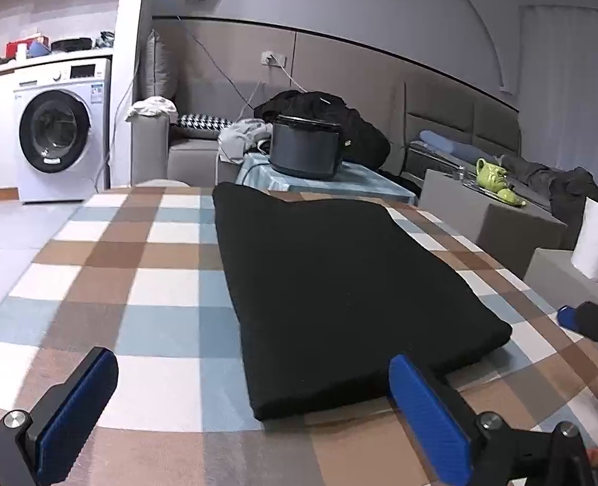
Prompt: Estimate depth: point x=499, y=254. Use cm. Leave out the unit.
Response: 84.6

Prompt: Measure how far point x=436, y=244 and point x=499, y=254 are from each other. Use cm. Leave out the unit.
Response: 48.0

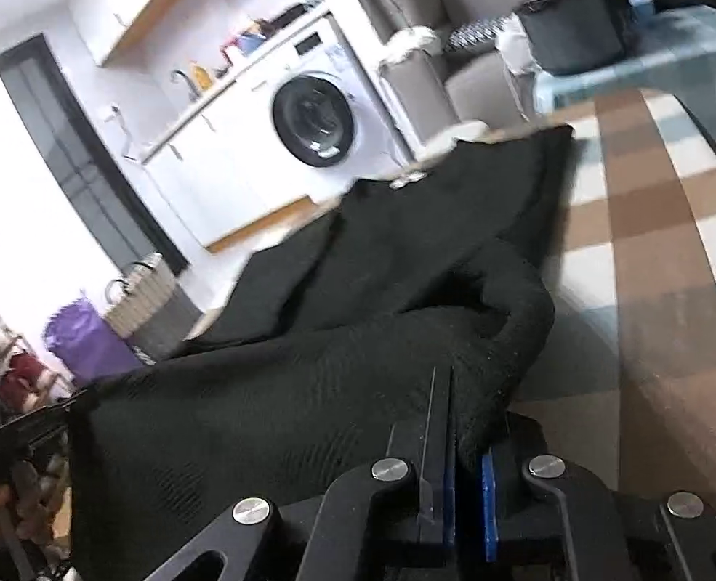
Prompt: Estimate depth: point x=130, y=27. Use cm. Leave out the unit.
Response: 239.5

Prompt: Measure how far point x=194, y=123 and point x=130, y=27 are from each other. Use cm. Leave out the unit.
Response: 96.6

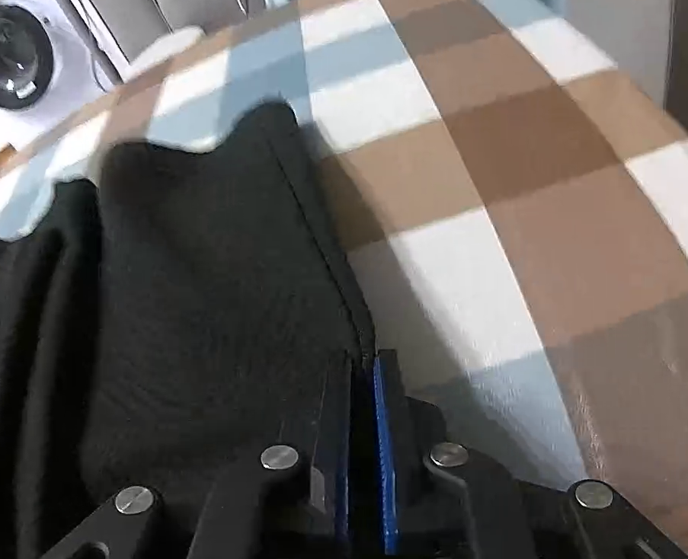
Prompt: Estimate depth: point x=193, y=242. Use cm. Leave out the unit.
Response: 19.4

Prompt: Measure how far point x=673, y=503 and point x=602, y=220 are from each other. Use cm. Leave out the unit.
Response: 10.3

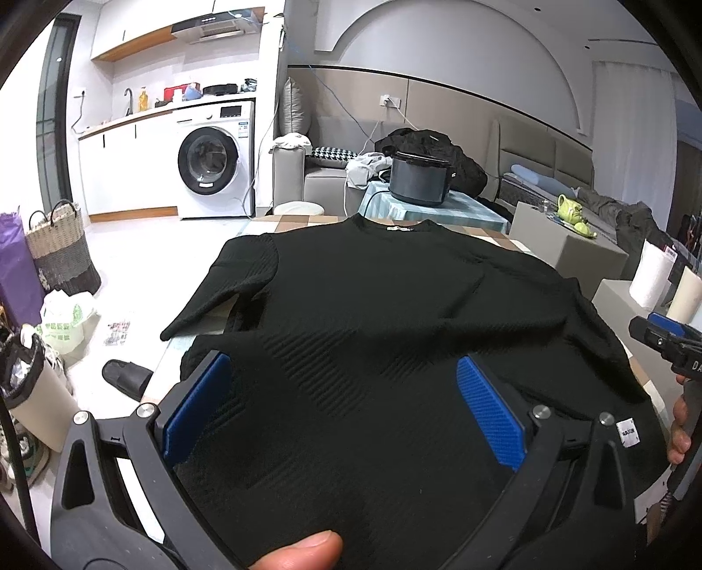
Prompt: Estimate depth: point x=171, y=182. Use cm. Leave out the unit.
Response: 176.7

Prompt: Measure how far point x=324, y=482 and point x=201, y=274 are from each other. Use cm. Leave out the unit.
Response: 129.4

